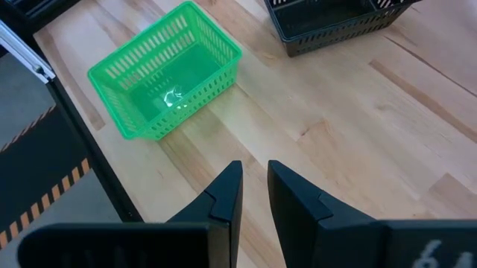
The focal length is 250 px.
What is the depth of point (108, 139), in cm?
32.1
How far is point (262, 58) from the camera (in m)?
0.319
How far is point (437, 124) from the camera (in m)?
0.257
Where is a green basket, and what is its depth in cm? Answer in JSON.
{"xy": [169, 71], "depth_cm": 33.5}
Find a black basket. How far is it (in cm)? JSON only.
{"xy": [361, 19], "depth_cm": 26.4}
